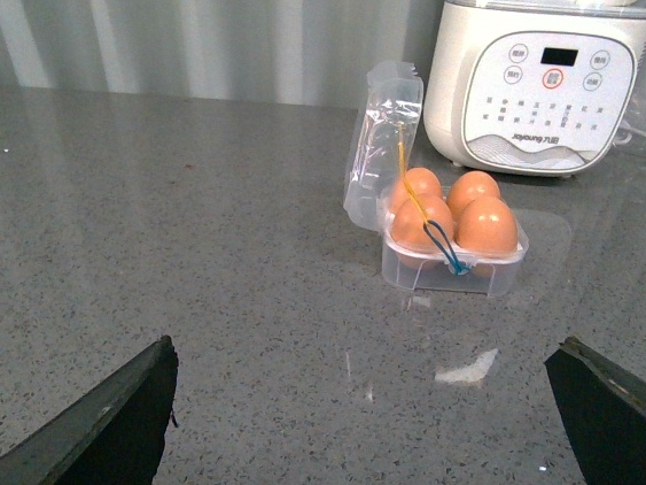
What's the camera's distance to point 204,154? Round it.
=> About 54 cm from the camera.
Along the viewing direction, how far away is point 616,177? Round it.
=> Close to 54 cm.
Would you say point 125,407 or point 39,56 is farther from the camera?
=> Point 39,56 is further away.
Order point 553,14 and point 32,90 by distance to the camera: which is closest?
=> The closer one is point 553,14.
